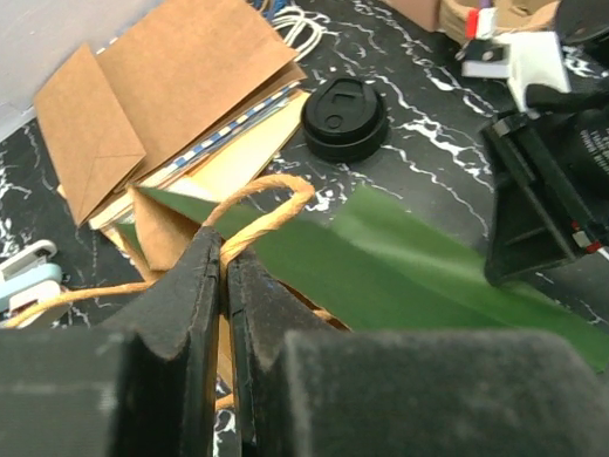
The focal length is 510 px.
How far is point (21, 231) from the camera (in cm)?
62.0
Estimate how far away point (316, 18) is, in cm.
63.9
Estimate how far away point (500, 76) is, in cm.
33.2
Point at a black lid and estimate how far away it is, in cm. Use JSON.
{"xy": [344, 122], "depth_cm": 50.1}
